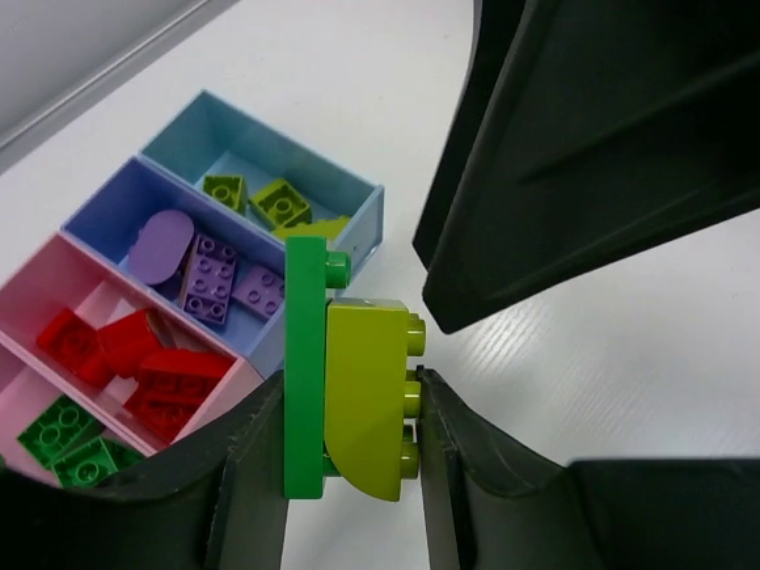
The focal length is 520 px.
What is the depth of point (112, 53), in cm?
51.5
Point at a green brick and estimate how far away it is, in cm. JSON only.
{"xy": [66, 425], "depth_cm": 34.8}
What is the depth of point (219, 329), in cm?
38.9
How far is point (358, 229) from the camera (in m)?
0.356
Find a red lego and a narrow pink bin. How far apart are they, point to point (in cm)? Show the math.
Red lego: pixel (68, 340), depth ≈ 36.6 cm
Narrow pink bin: pixel (63, 275), depth ≈ 36.9 cm
Difference in the image plane ≈ 4.7 cm
Depth difference = 36.9 - 36.6 = 0.3 cm
Distance = sqrt(difference in the image plane^2 + depth difference^2) = sqrt(4.7^2 + 0.3^2) = 4.7 cm
